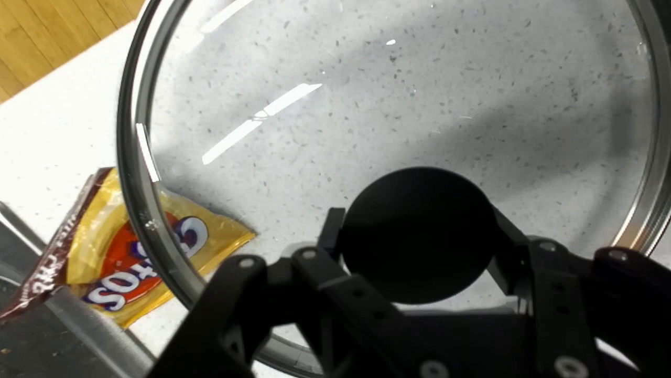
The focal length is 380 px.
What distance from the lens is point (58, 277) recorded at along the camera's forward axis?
195mm

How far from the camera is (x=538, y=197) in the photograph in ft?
0.792

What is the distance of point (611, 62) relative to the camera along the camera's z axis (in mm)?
207

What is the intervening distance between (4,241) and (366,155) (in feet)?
0.869

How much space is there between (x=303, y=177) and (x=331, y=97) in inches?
2.11

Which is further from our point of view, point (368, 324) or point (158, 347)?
point (158, 347)

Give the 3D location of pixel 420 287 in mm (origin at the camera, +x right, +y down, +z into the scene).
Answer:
(31, 39, 145)

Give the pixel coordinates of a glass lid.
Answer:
(388, 115)

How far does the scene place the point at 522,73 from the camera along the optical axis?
0.211 metres

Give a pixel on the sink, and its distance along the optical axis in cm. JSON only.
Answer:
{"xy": [100, 336], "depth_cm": 31.2}

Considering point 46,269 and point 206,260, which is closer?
point 46,269

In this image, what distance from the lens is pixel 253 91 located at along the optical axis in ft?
0.727

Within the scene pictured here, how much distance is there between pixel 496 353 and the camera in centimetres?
8.0

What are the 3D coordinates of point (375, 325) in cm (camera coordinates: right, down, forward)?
(0.8, 3.0, 8.1)

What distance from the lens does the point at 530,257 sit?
0.114m

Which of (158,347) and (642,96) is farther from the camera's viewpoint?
(158,347)

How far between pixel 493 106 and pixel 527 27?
4.3 cm

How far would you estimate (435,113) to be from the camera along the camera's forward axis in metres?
0.222

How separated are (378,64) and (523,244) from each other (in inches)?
5.04
